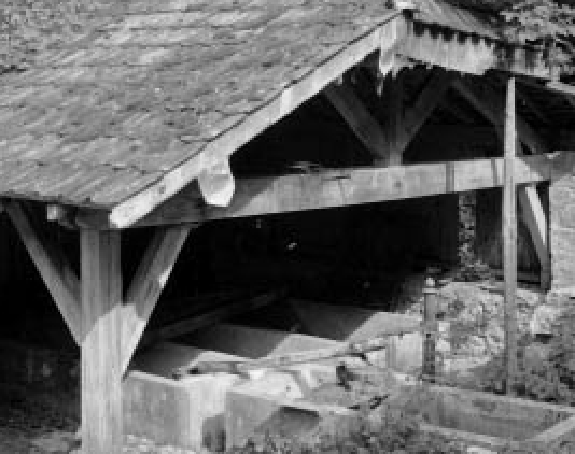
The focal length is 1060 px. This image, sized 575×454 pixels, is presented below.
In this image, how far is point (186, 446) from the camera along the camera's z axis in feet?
24.8

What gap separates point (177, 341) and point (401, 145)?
278cm

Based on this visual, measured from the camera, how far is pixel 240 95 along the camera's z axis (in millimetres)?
6077

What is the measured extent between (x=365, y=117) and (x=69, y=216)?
262 cm

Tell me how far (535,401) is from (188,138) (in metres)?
3.28

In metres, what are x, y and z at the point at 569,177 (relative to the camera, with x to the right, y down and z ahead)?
(2.56, -0.46, 9.68)

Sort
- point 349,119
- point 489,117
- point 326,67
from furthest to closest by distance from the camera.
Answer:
point 489,117, point 349,119, point 326,67

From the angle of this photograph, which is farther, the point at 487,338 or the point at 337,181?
the point at 487,338

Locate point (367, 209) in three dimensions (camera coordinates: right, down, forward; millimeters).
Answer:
(790, -179, 10574)

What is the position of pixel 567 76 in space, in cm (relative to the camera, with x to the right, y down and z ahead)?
(232, -125, 874)

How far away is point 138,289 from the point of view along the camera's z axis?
630cm

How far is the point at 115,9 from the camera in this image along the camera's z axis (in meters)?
8.73

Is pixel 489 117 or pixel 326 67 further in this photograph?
pixel 489 117

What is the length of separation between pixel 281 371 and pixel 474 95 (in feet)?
9.05

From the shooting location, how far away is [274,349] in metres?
8.88

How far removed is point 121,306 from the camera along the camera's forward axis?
625 cm

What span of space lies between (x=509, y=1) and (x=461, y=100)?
1892mm

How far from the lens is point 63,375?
8.73m

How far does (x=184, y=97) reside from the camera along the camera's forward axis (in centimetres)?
639

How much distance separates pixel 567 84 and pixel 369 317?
2.67 metres

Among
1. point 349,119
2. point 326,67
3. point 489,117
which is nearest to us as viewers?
point 326,67

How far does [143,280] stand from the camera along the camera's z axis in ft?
20.6

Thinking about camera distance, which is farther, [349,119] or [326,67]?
[349,119]
